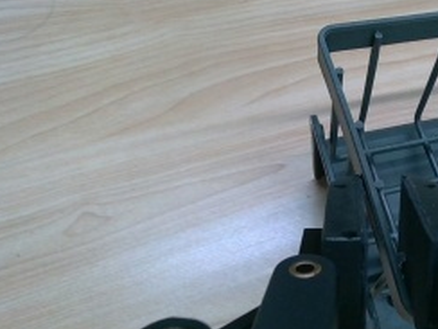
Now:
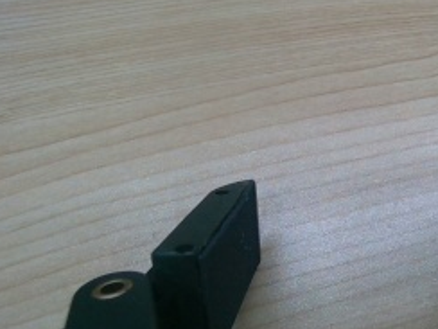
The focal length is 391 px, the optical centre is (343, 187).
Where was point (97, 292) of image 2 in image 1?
on the gripper
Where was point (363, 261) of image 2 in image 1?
out of view
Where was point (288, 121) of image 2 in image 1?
out of view
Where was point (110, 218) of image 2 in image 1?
out of view
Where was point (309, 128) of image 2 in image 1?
out of view
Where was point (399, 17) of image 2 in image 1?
out of view
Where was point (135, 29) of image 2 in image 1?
out of view
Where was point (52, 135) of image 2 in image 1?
out of view
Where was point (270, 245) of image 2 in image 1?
out of view
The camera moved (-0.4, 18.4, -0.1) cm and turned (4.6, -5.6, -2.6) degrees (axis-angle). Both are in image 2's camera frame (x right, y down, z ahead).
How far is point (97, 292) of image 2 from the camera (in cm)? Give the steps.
In image 1: it moves with the camera, so can't triangulate
Depth by eye ≈ 6.1 cm
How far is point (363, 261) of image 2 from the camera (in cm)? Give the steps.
In image 1: out of view, so can't triangulate
Depth by eye ≈ 11.0 cm
